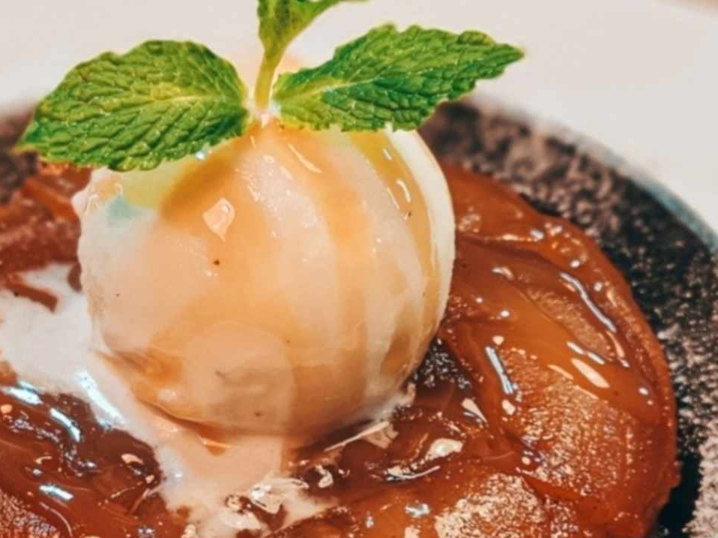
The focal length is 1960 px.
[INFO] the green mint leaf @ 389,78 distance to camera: 280 millimeters.
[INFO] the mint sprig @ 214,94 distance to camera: 277 millimeters.
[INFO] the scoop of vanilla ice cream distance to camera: 272 millimeters.
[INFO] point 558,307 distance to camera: 308 millimeters.
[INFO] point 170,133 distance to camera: 271 millimeters.
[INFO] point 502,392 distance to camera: 292 millimeters.
